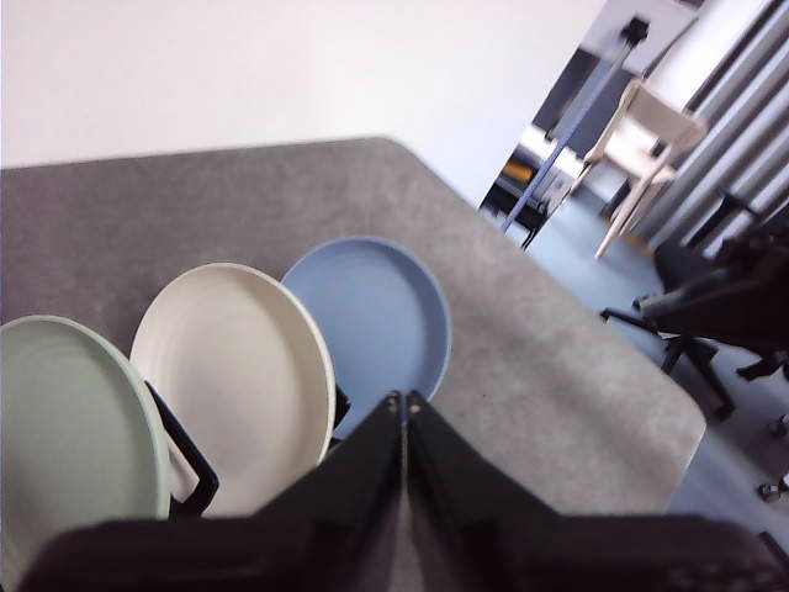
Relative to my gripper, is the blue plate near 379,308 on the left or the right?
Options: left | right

left

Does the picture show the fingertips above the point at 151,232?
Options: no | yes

no

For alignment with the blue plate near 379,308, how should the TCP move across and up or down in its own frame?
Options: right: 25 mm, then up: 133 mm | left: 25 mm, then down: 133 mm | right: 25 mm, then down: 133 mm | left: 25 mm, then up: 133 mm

left: 25 mm, then down: 133 mm

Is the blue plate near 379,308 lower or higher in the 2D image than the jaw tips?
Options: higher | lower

higher

